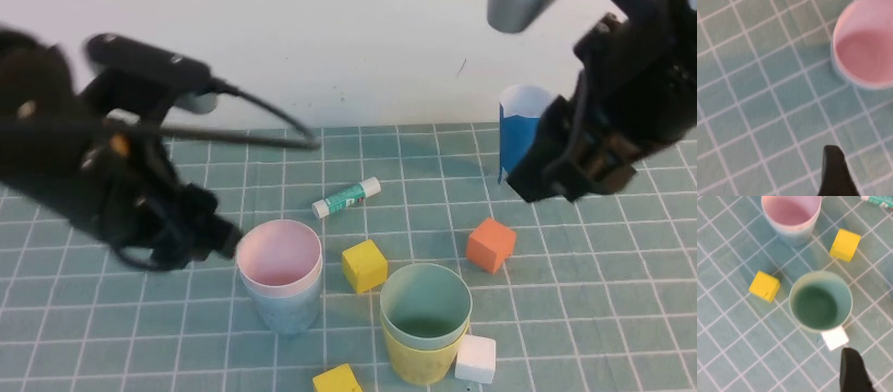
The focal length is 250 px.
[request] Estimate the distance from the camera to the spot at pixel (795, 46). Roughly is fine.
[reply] 329 mm
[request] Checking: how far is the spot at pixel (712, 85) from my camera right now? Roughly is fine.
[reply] 330 mm
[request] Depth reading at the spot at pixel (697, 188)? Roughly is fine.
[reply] 322 mm
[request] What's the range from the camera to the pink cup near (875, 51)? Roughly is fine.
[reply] 320 mm
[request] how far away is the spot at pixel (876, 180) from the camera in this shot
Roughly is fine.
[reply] 314 mm
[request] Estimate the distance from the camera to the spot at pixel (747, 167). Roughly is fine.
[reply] 321 mm
